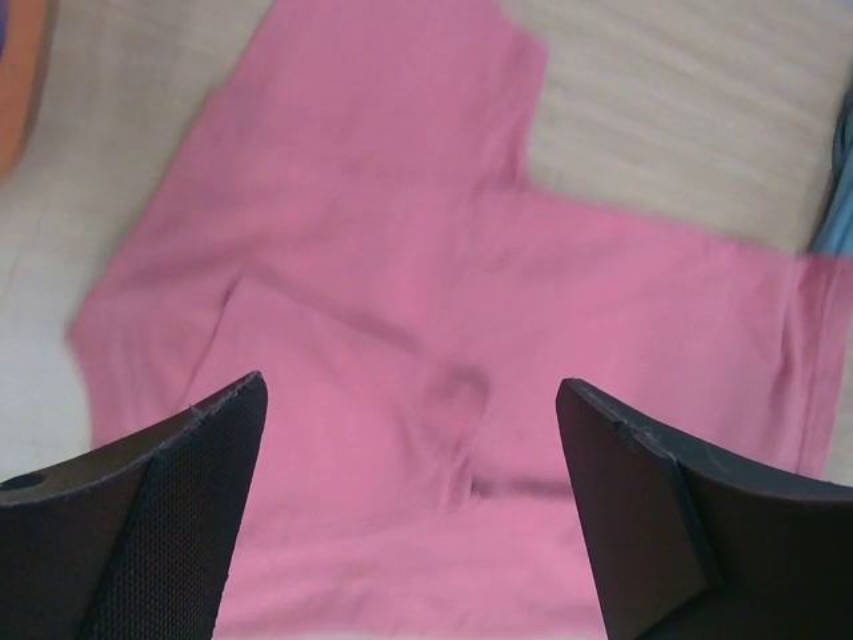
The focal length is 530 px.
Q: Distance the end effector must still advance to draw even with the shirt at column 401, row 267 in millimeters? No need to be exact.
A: 176 millimeters
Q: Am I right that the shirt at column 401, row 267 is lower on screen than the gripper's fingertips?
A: no
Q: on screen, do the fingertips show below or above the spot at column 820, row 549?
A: above
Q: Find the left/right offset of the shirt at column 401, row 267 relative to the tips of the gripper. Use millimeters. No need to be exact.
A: left 13 millimeters
